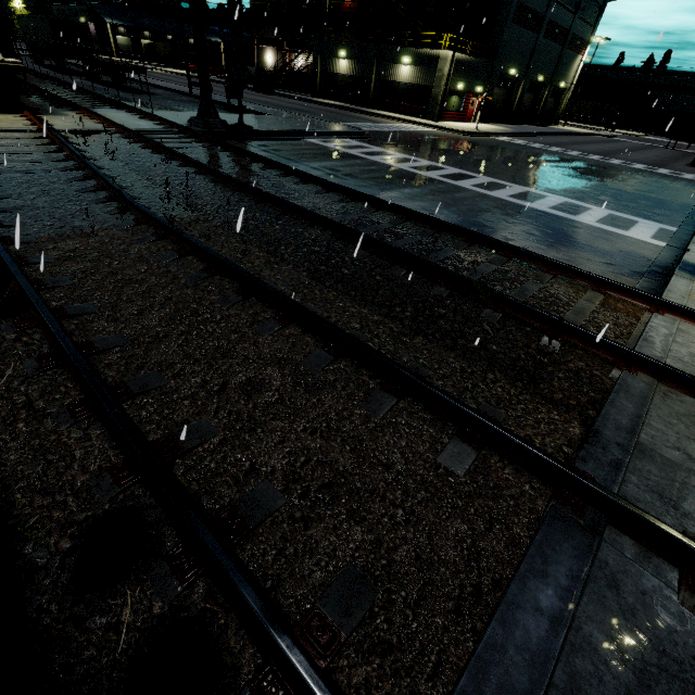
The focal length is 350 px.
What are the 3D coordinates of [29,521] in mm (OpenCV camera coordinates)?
(-1983, 1088, 2170)

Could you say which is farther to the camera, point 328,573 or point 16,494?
point 16,494

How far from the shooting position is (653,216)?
11695 millimetres

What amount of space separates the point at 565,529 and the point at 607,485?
0.64 m

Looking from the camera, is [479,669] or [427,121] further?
[427,121]

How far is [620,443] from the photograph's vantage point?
10.0 feet

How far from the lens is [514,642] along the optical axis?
1849 millimetres

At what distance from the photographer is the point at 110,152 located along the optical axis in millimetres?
9922

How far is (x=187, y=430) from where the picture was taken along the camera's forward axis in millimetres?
2752

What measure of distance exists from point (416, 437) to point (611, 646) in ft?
5.32

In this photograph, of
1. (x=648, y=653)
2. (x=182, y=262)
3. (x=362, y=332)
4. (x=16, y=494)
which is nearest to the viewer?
(x=648, y=653)

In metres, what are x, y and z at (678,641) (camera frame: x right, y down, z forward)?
(1.86, 1.65, 1.96)

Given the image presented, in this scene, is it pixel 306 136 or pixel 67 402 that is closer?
pixel 67 402

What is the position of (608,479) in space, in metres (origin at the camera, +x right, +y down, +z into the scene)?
(2.06, 1.04, 2.74)

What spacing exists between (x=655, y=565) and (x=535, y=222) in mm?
9279

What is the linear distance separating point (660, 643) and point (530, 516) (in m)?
0.83

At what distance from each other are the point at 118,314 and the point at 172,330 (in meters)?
0.72

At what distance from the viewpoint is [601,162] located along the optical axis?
22.7m

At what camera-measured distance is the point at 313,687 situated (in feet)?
4.99

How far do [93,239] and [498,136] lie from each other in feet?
109

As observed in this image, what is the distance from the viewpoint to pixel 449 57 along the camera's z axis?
28484 mm

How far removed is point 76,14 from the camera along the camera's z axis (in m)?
75.1

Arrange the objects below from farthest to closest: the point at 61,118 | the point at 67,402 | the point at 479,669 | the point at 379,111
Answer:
1. the point at 379,111
2. the point at 61,118
3. the point at 67,402
4. the point at 479,669
